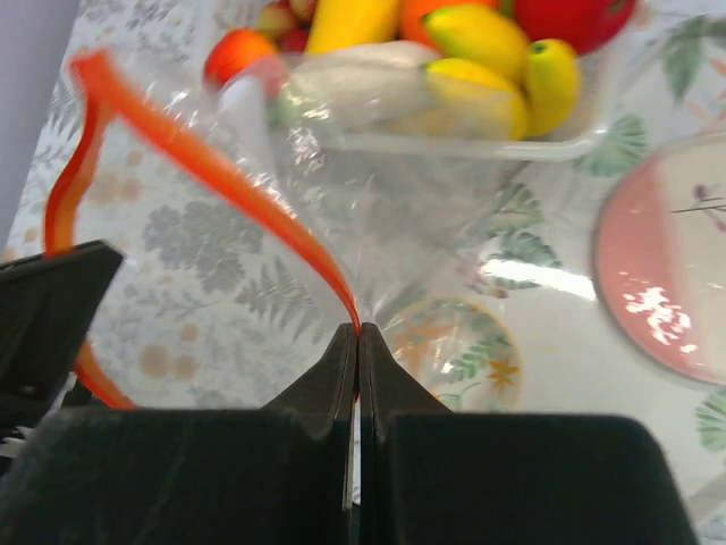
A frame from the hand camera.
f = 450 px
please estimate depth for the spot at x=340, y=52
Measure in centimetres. 31.7cm
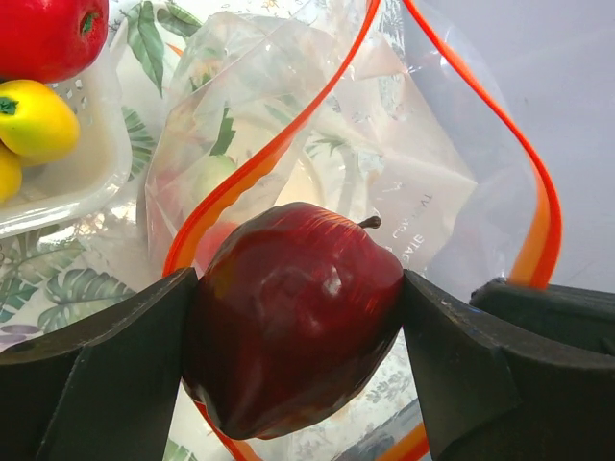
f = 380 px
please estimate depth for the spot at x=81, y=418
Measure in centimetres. 7.1cm
